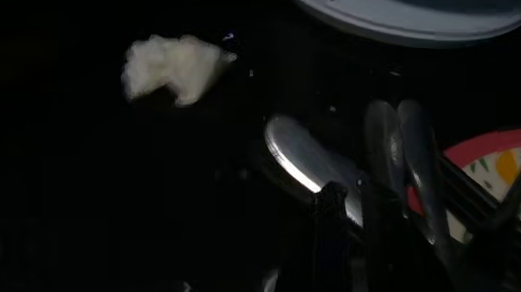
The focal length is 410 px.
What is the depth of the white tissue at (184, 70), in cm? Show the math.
Physical span ≈ 6.2 cm
Opposite edges: (126, 63), (219, 75)
Span in pixels = √((219 - 126)² + (75 - 63)²) = 94 px
Depth = focal length × physical span / span in pixels = 410 × 6.2 / 94 = 27.0 cm
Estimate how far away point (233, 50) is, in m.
0.293
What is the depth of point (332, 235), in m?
0.087
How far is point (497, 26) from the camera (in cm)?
31.8
